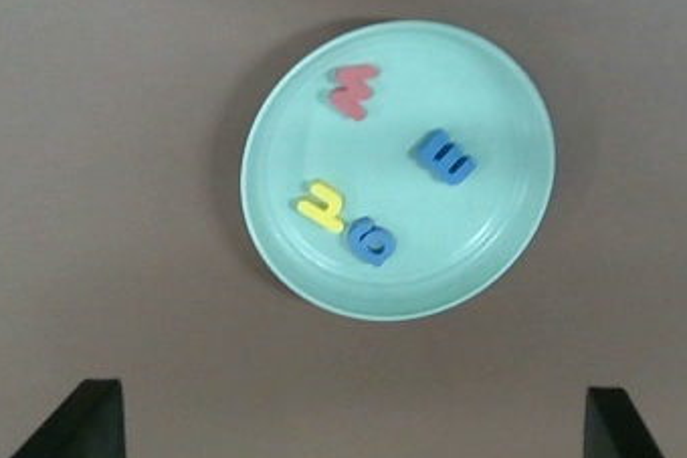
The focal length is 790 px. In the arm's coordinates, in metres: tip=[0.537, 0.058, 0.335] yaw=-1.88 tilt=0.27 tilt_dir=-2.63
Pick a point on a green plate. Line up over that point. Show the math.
Green plate: pixel (502, 245)
Going straight down, the gripper lands at: (280, 97)
Gap right in the picture ~ 0.141 m
Gap up in the picture ~ -0.113 m
Picture right, in the arm's axes = (cos(yaw), sin(yaw)) = (cos(-1.88), sin(-1.88)) = (-0.304, -0.953)
Picture up, in the arm's axes = (-sin(yaw), cos(yaw)) = (0.953, -0.304)
Move = gap right * picture right + gap up * picture up = 0.141 * (-0.304, -0.953) + (-0.113) * (0.953, -0.304) = (-0.151, -0.100) m
Goal = tip + move = (0.537, 0.058) + (-0.151, -0.100) = (0.386, -0.042) m
Distance to move = sqrt((-0.151)**2 + (-0.100)**2) = 0.181 m
Lined up already (within 0.02 m)? 0.181 >= 0.02, so no
